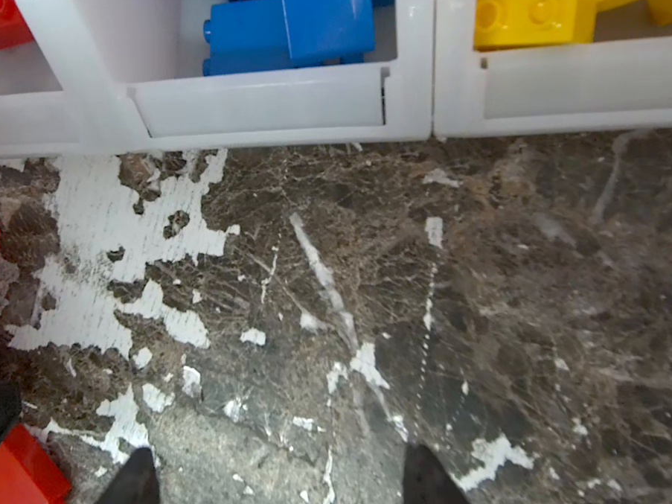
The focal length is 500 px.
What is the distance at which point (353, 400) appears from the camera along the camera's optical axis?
21.2 cm

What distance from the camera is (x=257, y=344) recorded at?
21.7cm

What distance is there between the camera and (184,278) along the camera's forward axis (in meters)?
0.221

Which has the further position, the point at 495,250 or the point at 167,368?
the point at 167,368

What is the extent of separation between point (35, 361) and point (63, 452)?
4.1cm

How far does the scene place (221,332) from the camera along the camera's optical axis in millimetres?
219

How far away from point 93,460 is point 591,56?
247 millimetres

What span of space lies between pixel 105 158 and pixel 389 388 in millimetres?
160

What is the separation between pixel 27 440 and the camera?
230 millimetres

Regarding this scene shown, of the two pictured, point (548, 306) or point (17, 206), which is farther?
point (17, 206)

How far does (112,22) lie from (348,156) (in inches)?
4.08

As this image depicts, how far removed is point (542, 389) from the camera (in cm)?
20.2

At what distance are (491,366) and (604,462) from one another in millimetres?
46

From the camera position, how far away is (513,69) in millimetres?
155

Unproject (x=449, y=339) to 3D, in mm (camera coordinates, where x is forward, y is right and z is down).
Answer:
(206, 42, 30)

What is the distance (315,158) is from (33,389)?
170 millimetres

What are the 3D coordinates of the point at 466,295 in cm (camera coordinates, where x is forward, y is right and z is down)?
(20.5, 4.9, 1.4)

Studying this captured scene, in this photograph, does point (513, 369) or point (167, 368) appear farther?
point (167, 368)

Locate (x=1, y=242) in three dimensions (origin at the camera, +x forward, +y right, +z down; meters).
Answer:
(0.234, -0.168, -0.004)

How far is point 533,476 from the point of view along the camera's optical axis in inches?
8.04

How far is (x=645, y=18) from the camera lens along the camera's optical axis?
0.189 metres
